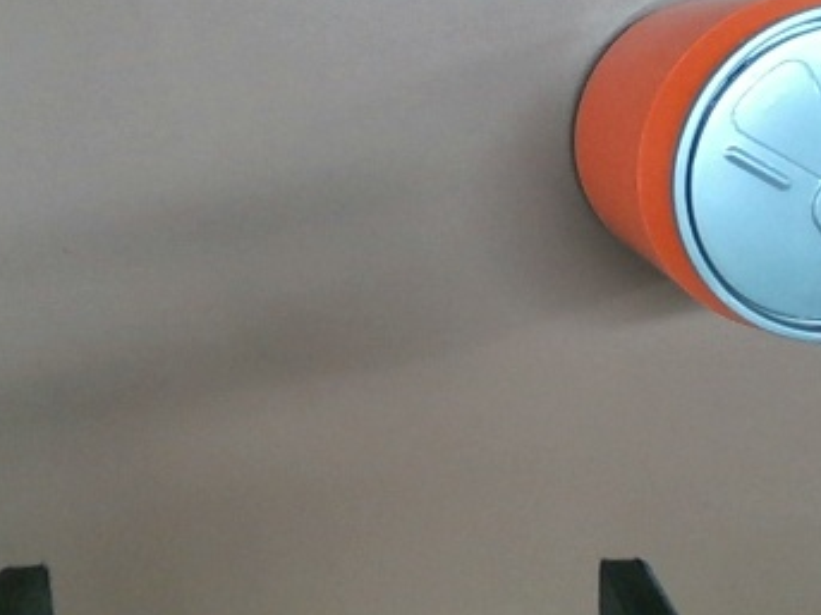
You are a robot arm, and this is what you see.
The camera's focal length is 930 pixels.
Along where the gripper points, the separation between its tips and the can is 27.6 centimetres.
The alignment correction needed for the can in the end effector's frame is 20.8 centimetres to the right and 6.9 centimetres up.
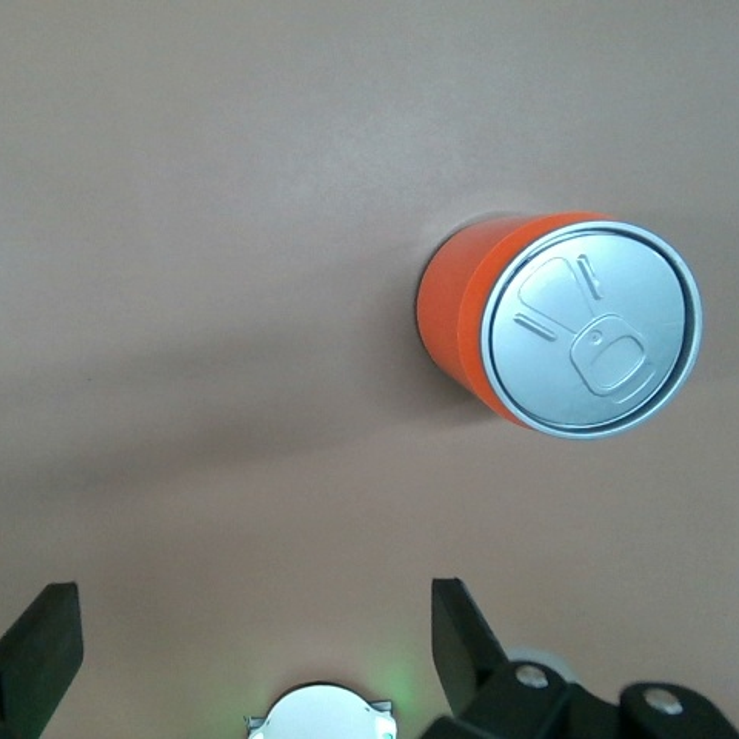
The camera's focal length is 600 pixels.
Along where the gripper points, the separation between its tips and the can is 27.6 centimetres.
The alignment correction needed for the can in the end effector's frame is 20.8 centimetres to the right and 6.9 centimetres up.
